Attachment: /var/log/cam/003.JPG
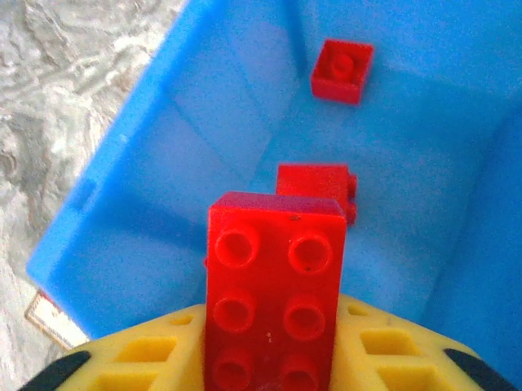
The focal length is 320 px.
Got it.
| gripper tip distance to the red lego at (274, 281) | 2.6cm |
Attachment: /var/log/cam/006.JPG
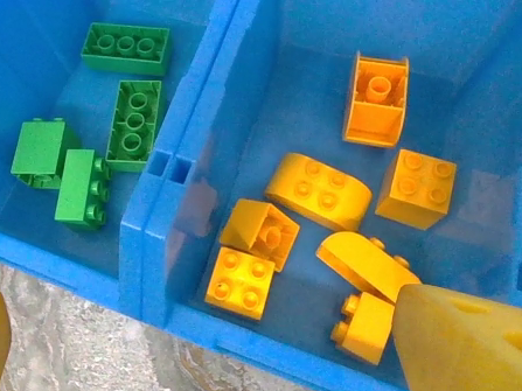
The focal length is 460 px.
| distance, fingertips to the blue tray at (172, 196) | 10.8cm |
